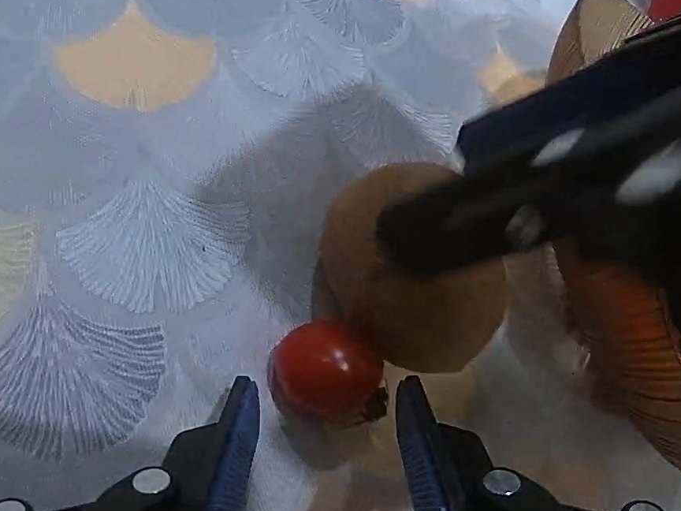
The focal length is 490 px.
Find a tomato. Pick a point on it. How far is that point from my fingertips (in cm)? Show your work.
Where the fingertips would meet: at (324, 398), depth ≈ 13.1 cm
Tomato: at (322, 371), depth ≈ 11.8 cm
Ahead = object depth - fingertip depth = 11.8 - 13.1 = -1.3 cm
Right of the fingertips ≈ -0.1 cm
Down from the fingertips ≈ -1.0 cm
Straight-line distance = √(ahead² + right² + down²) = √((-1.3)² + (-0.1)² + (-1.0)²) = 1.6 cm
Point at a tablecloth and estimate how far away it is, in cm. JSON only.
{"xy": [9, 162], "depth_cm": 11.7}
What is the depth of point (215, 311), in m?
0.13
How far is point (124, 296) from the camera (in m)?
0.12
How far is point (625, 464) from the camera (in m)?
0.19
